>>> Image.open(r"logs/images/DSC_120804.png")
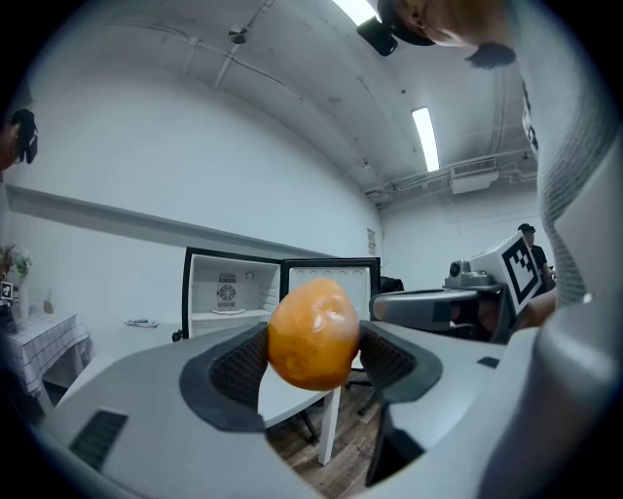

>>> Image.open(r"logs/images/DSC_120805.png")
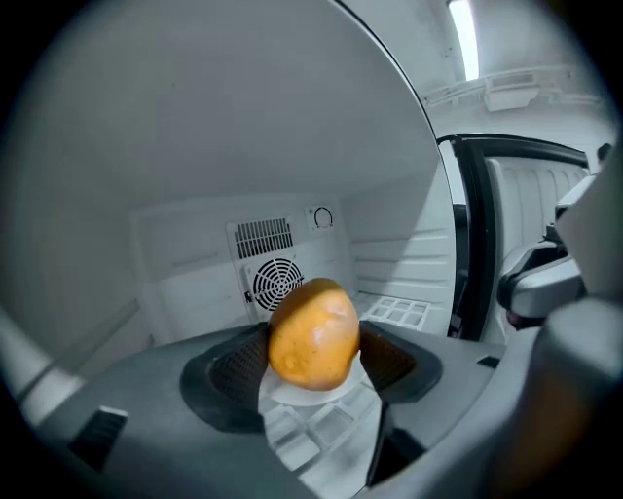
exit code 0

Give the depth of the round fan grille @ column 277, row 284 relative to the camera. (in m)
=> 0.209 m
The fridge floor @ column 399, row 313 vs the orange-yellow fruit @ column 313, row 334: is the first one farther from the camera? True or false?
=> True
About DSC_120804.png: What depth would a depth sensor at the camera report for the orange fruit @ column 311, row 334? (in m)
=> 0.072 m
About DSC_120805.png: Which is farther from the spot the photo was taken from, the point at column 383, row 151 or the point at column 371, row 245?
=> The point at column 371, row 245
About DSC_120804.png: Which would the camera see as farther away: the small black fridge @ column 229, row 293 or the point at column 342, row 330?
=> The small black fridge @ column 229, row 293
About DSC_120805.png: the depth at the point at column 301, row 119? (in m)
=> 0.074 m
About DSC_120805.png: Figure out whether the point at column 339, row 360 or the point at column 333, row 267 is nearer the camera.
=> The point at column 339, row 360
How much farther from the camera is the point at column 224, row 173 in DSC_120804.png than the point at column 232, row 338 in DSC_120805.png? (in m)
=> 1.009 m
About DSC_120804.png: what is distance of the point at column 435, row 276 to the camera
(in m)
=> 2.484 m
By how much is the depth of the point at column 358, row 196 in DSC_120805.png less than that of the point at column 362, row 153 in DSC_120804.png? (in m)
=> 1.830 m
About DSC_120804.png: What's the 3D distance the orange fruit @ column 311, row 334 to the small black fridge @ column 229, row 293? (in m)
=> 0.755 m
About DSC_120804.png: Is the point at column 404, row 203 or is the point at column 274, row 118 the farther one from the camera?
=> The point at column 404, row 203
